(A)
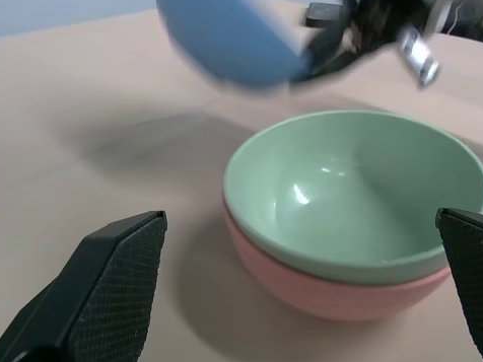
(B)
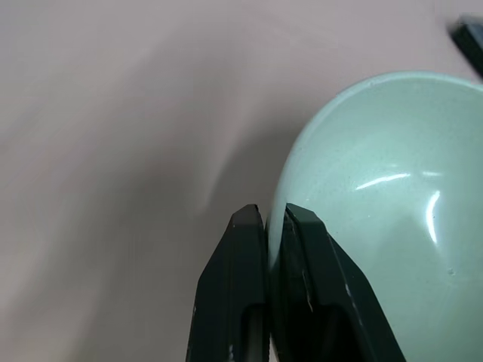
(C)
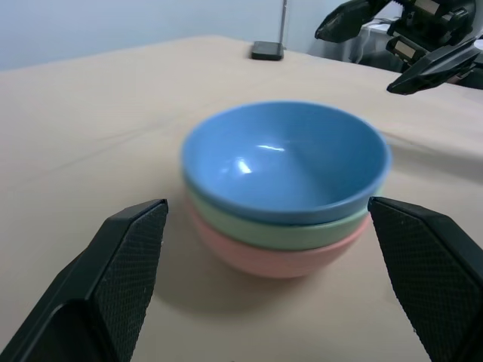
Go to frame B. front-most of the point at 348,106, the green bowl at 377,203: point at 348,106
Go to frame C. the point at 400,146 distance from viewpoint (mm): 397
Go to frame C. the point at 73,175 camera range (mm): 310
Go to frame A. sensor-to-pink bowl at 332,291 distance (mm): 167
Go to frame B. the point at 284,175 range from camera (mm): 80
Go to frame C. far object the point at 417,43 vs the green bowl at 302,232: point at 417,43
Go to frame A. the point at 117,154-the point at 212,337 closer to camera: point at 212,337
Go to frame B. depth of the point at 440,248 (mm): 133
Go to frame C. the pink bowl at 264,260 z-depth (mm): 172
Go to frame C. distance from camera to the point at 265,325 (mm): 183
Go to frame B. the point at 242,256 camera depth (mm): 66
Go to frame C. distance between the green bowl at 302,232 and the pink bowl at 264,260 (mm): 31
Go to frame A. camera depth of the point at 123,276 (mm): 75
